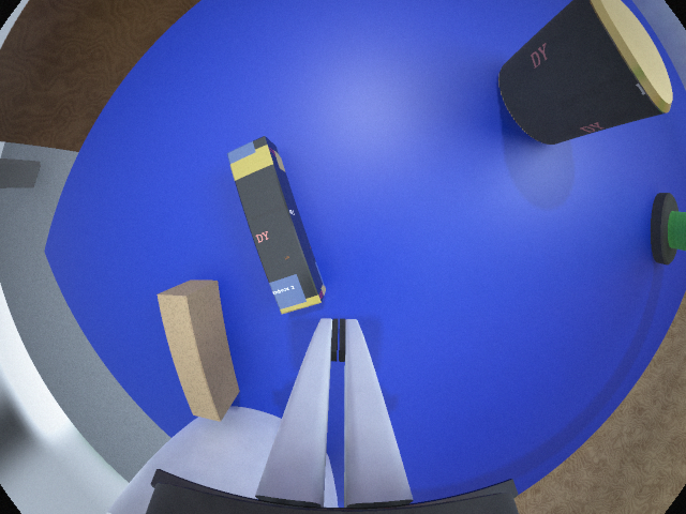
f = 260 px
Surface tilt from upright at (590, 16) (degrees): 0
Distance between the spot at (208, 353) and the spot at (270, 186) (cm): 11.0
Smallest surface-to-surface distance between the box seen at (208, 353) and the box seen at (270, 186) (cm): 4.7
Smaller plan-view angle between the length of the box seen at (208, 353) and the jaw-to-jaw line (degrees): 86
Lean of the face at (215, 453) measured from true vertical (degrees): 5
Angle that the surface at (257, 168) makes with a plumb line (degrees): 90
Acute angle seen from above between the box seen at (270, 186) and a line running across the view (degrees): 71
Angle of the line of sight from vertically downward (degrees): 9
